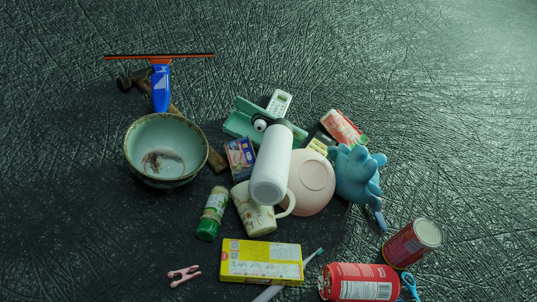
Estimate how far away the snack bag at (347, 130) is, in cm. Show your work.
Edge pixels: (330, 109), (366, 145)
Actual size ≈ 13.1 cm
Apparent size = √((366 - 330)² + (145 - 109)²) = 51 px
Focal length ≈ 380 px
Depth = focal length · actual size / apparent size = 380 · 13.1 / 51 = 97.6 cm
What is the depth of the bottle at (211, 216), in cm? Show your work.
Edge pixels: (220, 186), (204, 240)
Actual size ≈ 11.2 cm
Apparent size = √((220 - 204)² + (240 - 186)²) = 56 px
Depth = focal length · actual size / apparent size = 380 · 11.2 / 56 = 76.0 cm
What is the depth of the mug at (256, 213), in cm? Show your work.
Edge pixels: (232, 200), (295, 200)
Actual size ≈ 12.5 cm
Apparent size = 295 - 232 = 63 px
Depth = focal length · actual size / apparent size = 380 · 12.5 / 63 = 75.4 cm
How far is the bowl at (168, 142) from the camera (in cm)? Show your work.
Edge pixels: (122, 150), (208, 150)
Actual size ≈ 16.9 cm
Apparent size = 208 - 122 = 86 px
Depth = focal length · actual size / apparent size = 380 · 16.9 / 86 = 74.7 cm
